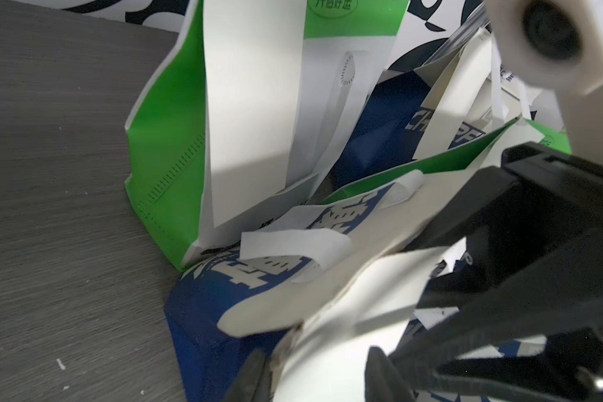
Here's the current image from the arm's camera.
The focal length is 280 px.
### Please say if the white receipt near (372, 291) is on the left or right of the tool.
The white receipt near (372, 291)? right.

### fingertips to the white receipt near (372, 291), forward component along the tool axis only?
Roughly 1.1in ahead of the tips.

